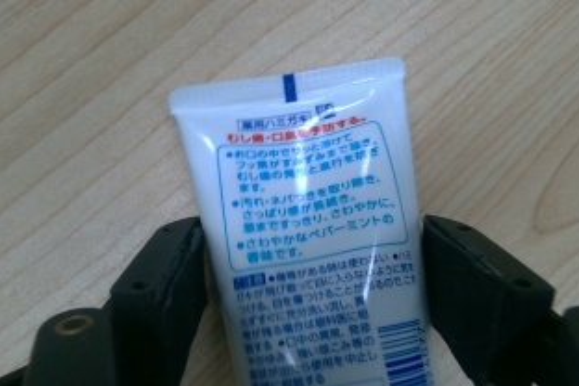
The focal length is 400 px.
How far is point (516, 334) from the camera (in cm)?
6.8
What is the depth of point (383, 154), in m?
0.097
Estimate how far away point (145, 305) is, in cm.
6.4
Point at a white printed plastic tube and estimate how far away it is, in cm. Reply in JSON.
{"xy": [295, 138], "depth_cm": 10.0}
